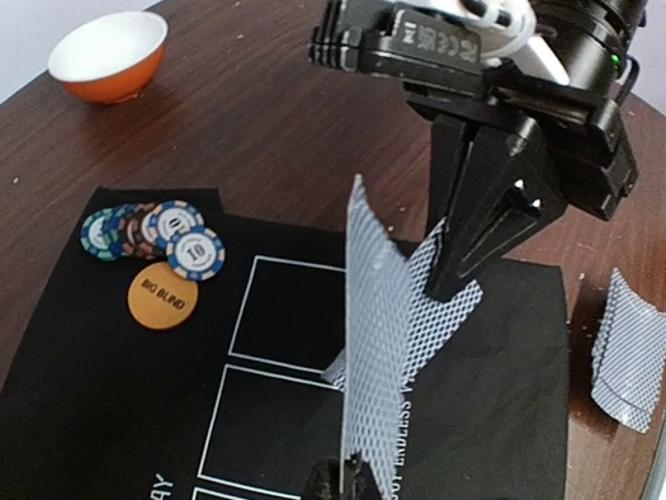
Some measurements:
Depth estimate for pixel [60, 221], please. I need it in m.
0.290 m.
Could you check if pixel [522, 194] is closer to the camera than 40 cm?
Yes.
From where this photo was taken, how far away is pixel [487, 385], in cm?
25.1 cm.
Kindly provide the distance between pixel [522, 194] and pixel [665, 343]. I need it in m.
0.217 m.
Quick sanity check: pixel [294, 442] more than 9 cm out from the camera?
Yes.
